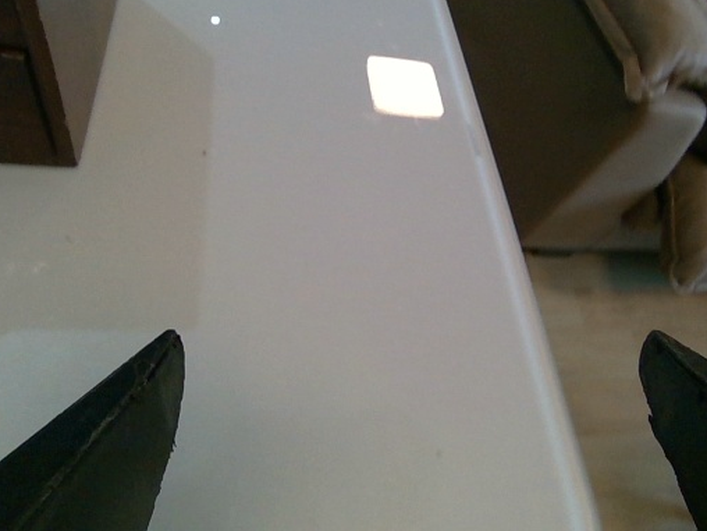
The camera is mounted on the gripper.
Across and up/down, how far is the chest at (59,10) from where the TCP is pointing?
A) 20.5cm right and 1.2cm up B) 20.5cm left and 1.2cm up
B) 20.5cm left and 1.2cm up
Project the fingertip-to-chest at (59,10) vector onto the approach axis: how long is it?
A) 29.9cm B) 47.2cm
A) 29.9cm
